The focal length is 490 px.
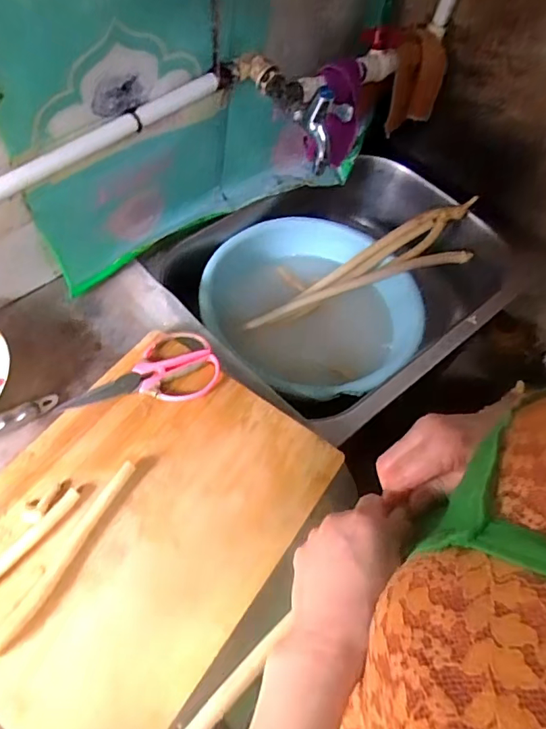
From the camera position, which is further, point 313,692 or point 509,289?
point 509,289

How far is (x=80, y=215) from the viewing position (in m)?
0.593

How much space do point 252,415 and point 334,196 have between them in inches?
19.89

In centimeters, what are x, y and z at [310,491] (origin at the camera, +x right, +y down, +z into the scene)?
(3.7, 13.1, 51.5)

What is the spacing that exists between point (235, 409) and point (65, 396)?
0.667 ft

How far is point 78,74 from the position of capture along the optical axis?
1.551 feet

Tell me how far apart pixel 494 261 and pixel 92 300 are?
638mm

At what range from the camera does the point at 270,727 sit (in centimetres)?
24.4

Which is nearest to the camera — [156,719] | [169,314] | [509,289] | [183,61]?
[156,719]

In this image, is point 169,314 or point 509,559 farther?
point 169,314

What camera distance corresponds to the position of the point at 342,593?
282mm

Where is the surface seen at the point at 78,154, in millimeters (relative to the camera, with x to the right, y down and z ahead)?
(-215, -231, 524)

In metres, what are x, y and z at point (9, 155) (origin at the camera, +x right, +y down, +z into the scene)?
(-0.268, -0.213, 0.479)

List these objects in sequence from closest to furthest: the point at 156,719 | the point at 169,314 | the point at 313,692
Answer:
1. the point at 313,692
2. the point at 156,719
3. the point at 169,314

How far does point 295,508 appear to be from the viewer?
0.505m

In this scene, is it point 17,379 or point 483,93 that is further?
point 483,93

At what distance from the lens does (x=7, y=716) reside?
0.395m

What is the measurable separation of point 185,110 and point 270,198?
0.759 ft

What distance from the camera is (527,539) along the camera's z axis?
8.80 inches

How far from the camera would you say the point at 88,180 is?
1.847ft

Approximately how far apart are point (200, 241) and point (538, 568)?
647 millimetres

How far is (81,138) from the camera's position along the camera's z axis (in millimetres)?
516

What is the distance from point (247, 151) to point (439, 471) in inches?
22.60
